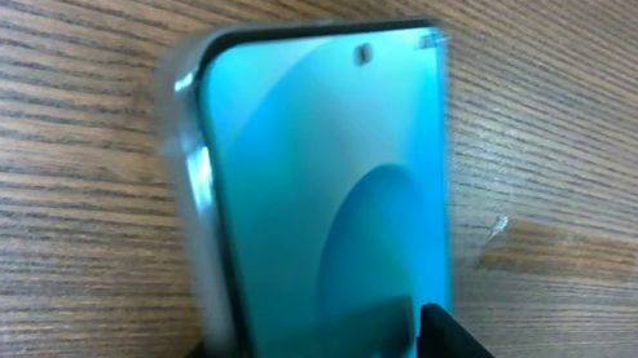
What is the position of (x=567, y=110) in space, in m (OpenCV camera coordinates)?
(0.078, -0.021, 0.126)

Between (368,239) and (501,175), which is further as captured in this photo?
(501,175)

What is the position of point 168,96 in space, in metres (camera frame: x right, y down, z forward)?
(-0.028, -0.016, 0.081)

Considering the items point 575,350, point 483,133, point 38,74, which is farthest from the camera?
point 575,350

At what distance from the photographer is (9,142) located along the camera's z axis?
0.073 metres

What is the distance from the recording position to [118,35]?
76mm

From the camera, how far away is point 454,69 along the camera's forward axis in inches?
4.16

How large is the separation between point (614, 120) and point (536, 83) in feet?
0.139

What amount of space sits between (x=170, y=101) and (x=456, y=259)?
88mm

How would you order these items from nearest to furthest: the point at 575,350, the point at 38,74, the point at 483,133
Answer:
1. the point at 38,74
2. the point at 483,133
3. the point at 575,350

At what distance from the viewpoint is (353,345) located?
83mm

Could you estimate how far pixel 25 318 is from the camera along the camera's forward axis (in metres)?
0.080

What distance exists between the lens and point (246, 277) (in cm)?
7.2

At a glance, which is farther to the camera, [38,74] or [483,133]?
[483,133]

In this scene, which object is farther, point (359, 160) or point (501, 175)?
point (501, 175)

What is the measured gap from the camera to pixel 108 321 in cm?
8.6

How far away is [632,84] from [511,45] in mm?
60

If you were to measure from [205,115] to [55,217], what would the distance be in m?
0.037

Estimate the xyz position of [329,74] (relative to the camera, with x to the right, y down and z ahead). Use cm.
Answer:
(0.2, -1.9, 7.5)

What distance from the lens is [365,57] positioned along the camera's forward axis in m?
0.078

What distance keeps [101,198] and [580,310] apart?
0.166 meters

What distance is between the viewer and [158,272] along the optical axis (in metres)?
0.088

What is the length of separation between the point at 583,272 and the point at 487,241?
55mm
